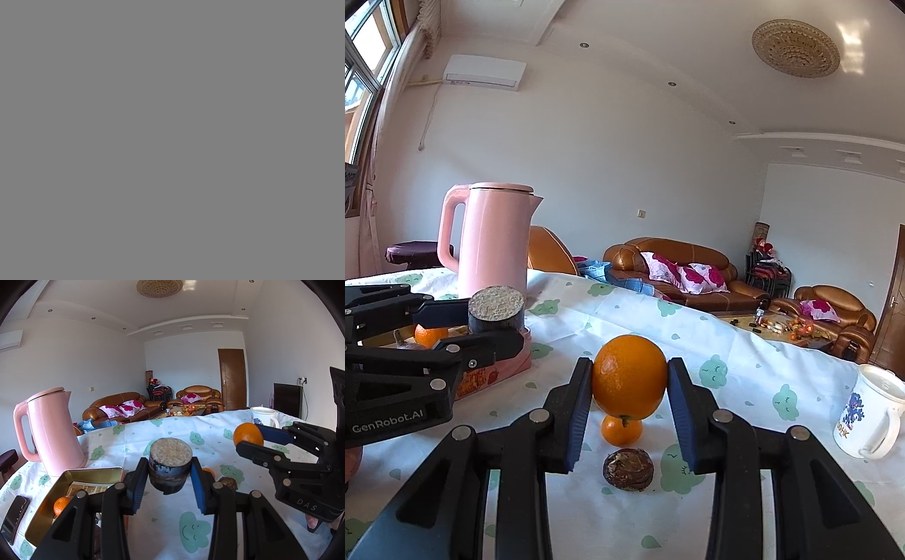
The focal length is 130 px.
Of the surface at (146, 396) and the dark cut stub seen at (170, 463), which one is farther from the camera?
surface at (146, 396)
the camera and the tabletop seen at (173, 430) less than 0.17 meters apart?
Nope.
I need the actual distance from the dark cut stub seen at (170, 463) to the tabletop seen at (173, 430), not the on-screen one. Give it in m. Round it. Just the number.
0.33
